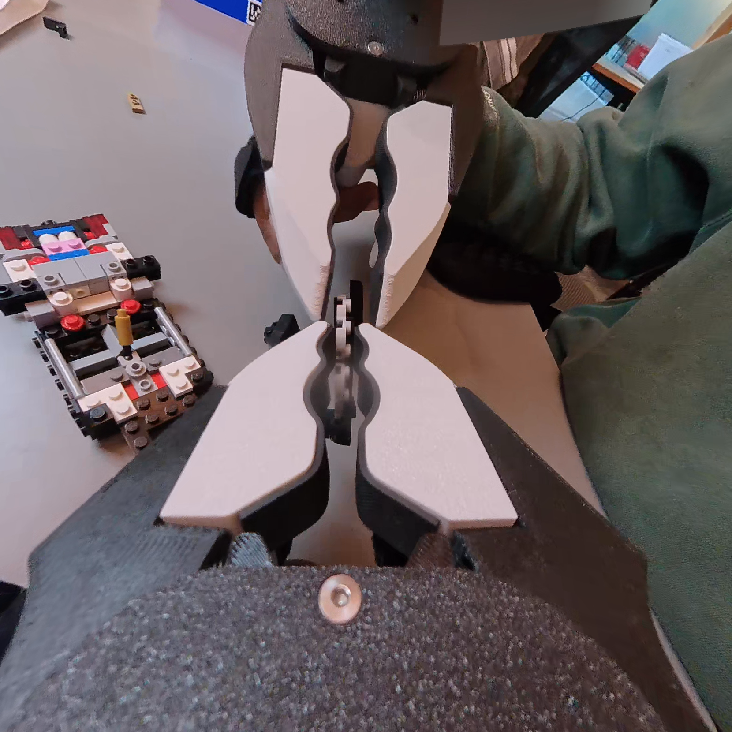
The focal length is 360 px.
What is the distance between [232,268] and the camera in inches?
8.72

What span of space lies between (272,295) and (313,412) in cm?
15.6

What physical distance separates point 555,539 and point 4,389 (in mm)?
198

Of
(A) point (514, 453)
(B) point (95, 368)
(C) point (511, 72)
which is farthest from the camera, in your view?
(C) point (511, 72)

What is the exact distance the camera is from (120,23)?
331 mm

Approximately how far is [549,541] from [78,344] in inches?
7.58

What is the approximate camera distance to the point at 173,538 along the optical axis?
59mm

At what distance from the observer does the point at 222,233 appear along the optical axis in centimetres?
23.4

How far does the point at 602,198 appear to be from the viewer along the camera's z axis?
0.291 m

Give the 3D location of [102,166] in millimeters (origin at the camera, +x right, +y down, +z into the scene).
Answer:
(-177, -134, 223)

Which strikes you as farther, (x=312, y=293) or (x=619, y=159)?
(x=619, y=159)

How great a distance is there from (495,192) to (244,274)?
208 mm

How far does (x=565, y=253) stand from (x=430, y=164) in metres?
0.250

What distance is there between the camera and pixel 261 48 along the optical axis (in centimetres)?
12.4

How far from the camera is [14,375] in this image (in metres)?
0.142

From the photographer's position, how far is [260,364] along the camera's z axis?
0.099 m

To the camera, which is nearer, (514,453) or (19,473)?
(514,453)

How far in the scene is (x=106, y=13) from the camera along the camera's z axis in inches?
13.01

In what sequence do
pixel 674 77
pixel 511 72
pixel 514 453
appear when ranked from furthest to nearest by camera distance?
pixel 511 72 > pixel 674 77 > pixel 514 453

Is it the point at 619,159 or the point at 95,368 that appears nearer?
the point at 95,368

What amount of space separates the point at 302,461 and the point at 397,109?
14.8cm

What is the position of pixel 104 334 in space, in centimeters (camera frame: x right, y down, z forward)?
(-12.4, -1.5, 16.0)

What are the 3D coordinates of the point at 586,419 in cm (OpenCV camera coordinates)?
(15.0, 3.6, 25.5)
